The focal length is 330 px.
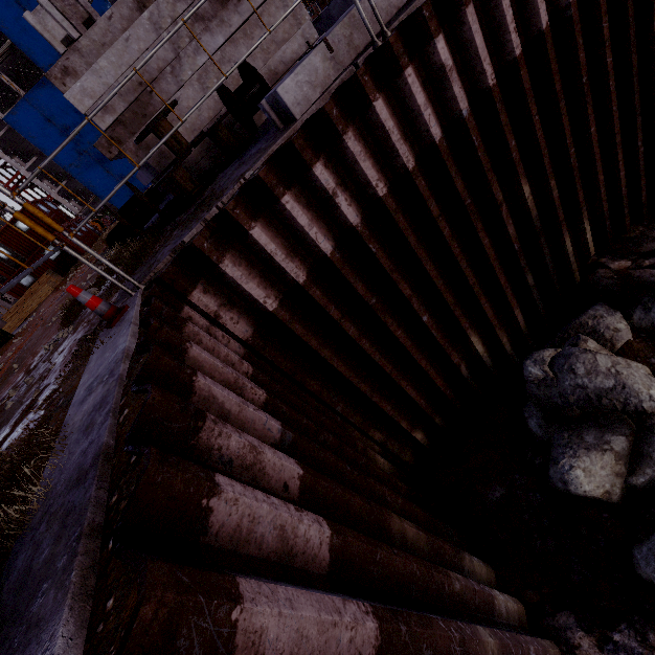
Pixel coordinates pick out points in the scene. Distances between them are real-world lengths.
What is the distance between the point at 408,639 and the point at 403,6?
20.2ft

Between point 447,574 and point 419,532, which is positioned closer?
point 447,574

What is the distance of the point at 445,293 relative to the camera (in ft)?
17.6

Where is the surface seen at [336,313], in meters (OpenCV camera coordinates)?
(0.12, -0.20, 4.63)

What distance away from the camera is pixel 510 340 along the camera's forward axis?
6801 mm

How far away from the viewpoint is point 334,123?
3659mm

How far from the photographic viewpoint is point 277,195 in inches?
146

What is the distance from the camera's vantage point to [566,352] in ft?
16.5

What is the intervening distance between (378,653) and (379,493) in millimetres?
2224

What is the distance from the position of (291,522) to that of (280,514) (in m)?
0.09

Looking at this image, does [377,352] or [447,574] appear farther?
[377,352]

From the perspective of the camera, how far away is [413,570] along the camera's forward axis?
2.63m

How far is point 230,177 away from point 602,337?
6344 millimetres

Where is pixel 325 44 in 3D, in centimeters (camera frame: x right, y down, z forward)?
(-2, -327, 385)

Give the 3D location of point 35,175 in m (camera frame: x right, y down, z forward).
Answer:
(-2.64, -1.38, 3.02)

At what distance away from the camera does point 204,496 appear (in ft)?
4.81

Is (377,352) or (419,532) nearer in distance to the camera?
(419,532)

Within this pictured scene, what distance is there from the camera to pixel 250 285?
3965mm

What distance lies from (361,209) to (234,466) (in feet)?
11.3

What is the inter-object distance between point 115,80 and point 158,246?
2827 mm

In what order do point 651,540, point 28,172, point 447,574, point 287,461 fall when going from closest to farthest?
point 287,461 < point 447,574 < point 651,540 < point 28,172

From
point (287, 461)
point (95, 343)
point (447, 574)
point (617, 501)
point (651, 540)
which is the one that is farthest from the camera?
point (617, 501)

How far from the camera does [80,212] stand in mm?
50265
